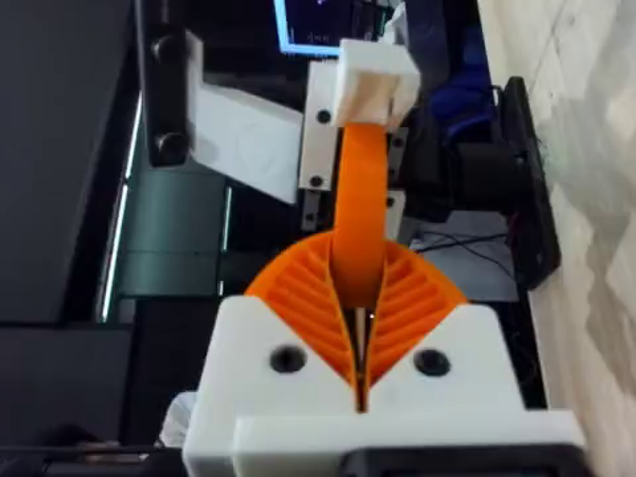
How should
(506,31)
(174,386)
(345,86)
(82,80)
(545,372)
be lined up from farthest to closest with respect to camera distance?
(82,80) > (174,386) > (506,31) > (545,372) > (345,86)

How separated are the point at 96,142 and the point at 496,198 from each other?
2691mm

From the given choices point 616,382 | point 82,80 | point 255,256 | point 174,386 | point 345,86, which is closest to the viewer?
point 345,86

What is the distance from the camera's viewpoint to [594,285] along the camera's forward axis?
1.054ft

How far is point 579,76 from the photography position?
0.344 meters

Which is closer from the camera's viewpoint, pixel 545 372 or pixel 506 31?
pixel 545 372

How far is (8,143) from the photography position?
2641mm

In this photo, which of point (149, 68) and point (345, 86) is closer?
point (345, 86)

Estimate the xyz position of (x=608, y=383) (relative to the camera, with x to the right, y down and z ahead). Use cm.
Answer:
(18.7, 9.4, 30.3)

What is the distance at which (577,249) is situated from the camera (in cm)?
34.4

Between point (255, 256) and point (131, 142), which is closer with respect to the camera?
point (131, 142)

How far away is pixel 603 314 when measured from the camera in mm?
310

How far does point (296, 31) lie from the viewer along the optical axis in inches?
80.90

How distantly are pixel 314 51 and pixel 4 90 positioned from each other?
1836 mm

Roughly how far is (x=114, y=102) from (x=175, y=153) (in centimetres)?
281.7

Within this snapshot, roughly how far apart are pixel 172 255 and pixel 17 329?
1.669 m

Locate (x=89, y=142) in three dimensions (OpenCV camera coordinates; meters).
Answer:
(-1.232, -0.521, 2.684)

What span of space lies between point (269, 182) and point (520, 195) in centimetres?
22.1

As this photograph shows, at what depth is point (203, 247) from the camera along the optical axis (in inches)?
152.74

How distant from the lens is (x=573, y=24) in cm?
35.6

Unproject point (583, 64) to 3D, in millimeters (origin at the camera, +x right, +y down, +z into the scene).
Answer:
(193, -127, 340)

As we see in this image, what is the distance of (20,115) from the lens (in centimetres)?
271.9

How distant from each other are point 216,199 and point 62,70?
1.469 metres
